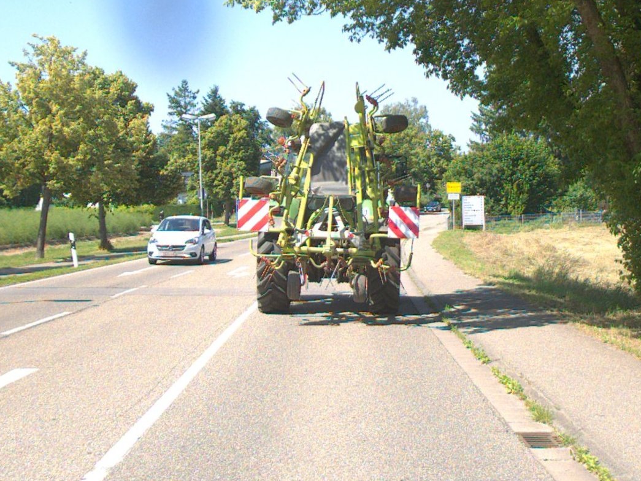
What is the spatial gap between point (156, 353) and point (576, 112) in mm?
7274

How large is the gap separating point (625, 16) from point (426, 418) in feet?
35.4

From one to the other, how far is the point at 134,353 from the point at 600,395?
5.39 m

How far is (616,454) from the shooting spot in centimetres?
648

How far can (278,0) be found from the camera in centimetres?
1339

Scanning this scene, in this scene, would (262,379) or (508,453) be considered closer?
(508,453)

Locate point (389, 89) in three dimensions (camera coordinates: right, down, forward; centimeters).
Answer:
(97, -201, 1381)

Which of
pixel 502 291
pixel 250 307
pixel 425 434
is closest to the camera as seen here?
pixel 425 434

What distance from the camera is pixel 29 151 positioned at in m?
38.8

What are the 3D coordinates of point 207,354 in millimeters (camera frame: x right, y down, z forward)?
(-1264, 1219, 11158)

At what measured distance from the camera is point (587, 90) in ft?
45.7

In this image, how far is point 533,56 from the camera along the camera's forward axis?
59.0 feet

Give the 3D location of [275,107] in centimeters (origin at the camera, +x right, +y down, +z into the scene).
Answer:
(-63, -179, 1400)

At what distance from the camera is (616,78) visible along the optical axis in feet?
46.3

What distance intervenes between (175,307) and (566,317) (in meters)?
6.71

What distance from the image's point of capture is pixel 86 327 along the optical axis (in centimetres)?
1408

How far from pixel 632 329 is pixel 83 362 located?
7217mm

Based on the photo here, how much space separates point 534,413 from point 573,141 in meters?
10.6

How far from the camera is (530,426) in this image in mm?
7415

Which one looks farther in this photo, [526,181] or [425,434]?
[526,181]

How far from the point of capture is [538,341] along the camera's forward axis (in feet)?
38.5

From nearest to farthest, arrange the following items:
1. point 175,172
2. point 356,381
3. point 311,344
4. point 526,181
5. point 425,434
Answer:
point 425,434
point 356,381
point 311,344
point 175,172
point 526,181

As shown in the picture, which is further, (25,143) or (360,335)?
(25,143)
